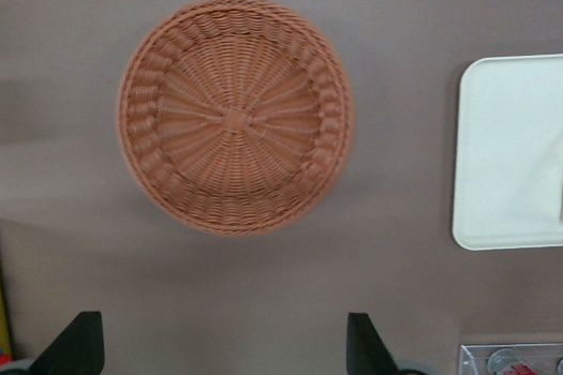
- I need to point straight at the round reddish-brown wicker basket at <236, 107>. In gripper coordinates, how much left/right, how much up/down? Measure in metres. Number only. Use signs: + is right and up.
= -0.016, 0.089
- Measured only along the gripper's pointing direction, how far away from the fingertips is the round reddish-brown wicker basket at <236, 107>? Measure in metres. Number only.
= 0.408
